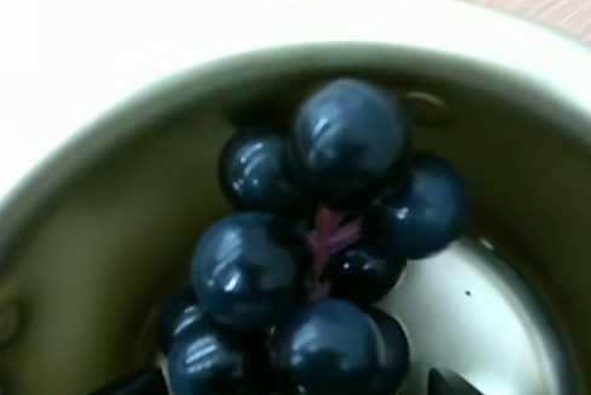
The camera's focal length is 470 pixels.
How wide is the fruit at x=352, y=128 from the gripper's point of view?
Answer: Around 21 mm across.
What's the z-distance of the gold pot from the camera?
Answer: Roughly 113 mm.
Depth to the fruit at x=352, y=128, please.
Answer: Somewhere near 76 mm.
